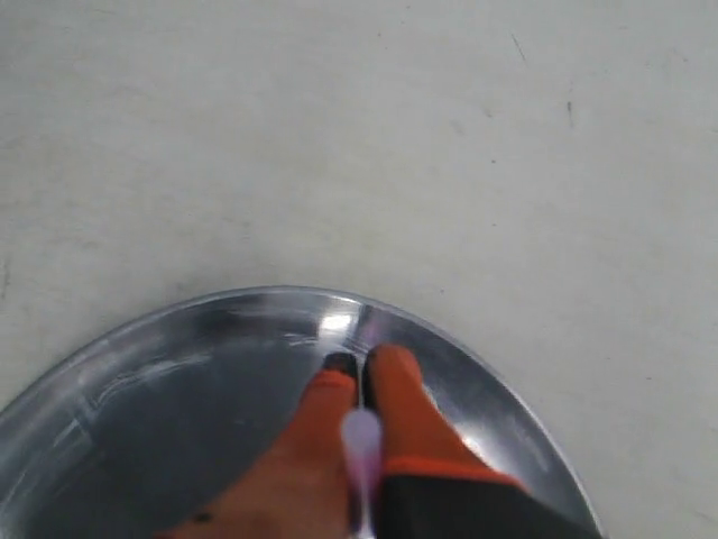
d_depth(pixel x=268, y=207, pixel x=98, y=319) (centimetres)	4.4
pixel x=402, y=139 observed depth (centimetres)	32.8
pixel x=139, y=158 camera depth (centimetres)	28.9
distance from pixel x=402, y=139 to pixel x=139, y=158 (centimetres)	14.6
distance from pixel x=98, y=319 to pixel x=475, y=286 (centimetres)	18.2
